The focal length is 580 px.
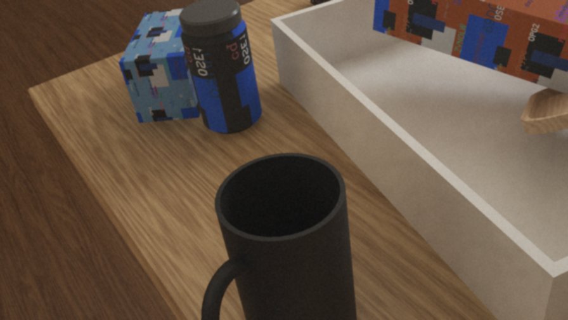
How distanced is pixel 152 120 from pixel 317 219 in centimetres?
30.3

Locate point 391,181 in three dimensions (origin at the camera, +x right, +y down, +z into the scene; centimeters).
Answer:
(8.5, 1.7, 45.6)

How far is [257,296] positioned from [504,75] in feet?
1.30

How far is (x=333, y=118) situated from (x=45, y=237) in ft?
4.52

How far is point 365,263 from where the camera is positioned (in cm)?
42.4

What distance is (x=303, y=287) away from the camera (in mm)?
318

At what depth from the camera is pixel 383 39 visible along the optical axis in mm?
668

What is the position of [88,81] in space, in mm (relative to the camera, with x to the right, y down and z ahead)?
(-242, -97, 713)

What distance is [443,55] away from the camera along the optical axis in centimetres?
64.2

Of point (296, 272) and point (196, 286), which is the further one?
point (196, 286)

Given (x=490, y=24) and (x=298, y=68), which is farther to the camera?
(x=298, y=68)

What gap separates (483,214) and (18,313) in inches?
55.27

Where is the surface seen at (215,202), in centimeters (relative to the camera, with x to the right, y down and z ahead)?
(-3.8, 2.4, 32.4)

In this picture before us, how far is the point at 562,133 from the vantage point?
508 millimetres

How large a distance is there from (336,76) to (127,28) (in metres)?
2.49

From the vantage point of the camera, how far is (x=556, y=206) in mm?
440

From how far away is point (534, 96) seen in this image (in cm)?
50.8

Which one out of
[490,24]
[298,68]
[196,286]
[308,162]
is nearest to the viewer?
[308,162]

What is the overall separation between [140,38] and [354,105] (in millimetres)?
267

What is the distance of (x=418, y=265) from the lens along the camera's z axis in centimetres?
41.7

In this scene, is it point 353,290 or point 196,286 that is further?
point 196,286

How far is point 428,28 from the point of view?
21.34 inches

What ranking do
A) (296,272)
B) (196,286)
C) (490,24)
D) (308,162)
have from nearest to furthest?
1. (296,272)
2. (308,162)
3. (196,286)
4. (490,24)
